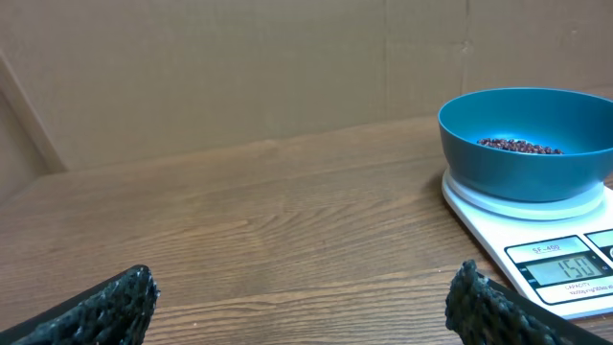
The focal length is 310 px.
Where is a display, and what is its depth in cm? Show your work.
Position in the image: (554, 271)
Edges: (533, 274), (592, 264)
Size in the image = √((592 - 533)² + (274 - 264)²) = 60 px
Actual size ≈ 5.0 cm
Depth = focal length × actual size / size in the image = 310 × 5.0 / 60 = 25.8 cm
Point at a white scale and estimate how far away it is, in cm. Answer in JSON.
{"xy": [546, 240], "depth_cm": 27.6}
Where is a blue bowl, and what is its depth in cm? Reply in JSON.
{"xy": [560, 119], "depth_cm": 35.0}
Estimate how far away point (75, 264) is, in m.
0.378
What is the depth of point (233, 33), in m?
0.529
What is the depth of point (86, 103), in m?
0.572
